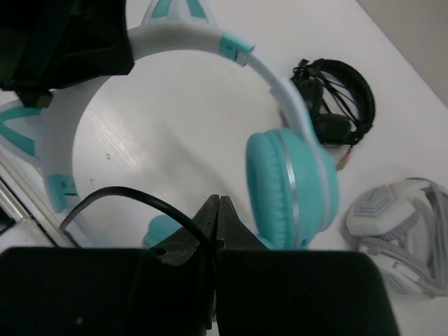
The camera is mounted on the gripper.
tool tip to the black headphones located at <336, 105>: 16 inches
